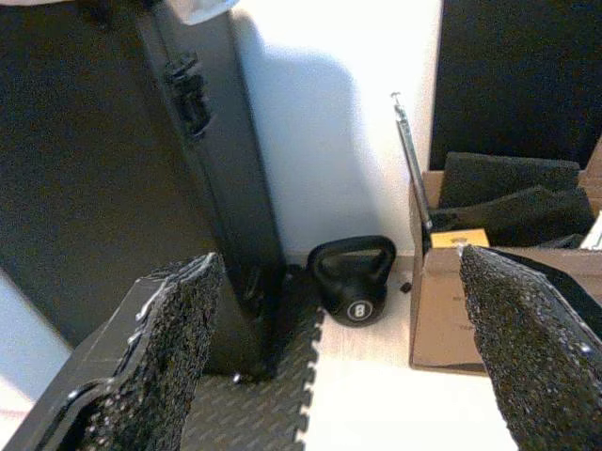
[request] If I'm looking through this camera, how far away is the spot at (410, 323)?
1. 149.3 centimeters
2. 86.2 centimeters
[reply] 2. 86.2 centimeters
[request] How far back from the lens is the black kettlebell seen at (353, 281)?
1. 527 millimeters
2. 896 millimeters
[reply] 2. 896 millimeters
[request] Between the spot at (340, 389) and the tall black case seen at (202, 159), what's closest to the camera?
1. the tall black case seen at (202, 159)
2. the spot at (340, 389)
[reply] 1. the tall black case seen at (202, 159)
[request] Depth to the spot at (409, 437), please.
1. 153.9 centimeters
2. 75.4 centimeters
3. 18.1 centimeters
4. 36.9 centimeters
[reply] 2. 75.4 centimeters
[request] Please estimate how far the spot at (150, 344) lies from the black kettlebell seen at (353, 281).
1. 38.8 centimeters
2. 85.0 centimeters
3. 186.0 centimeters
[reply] 2. 85.0 centimeters
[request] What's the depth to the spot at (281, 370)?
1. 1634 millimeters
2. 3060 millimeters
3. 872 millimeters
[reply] 3. 872 millimeters
